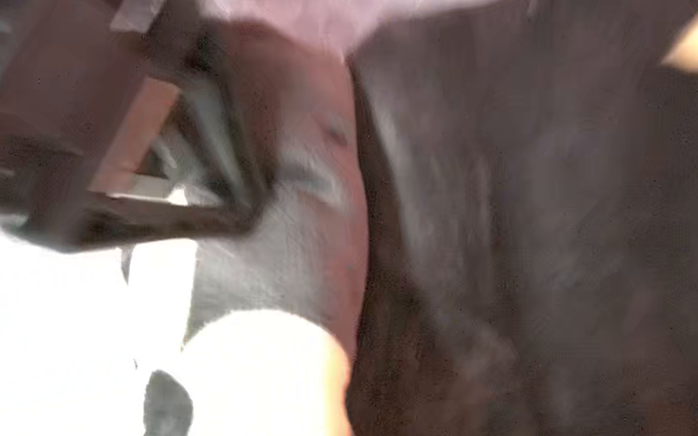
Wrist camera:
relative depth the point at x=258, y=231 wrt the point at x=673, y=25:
-0.077 metres
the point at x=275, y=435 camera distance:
0.131 metres
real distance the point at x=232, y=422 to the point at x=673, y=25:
0.242 metres
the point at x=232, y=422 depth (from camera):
0.134 metres
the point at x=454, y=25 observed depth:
0.249 metres
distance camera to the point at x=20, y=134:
0.081 metres
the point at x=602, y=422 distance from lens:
0.185 metres
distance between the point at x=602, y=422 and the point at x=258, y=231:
0.141 metres
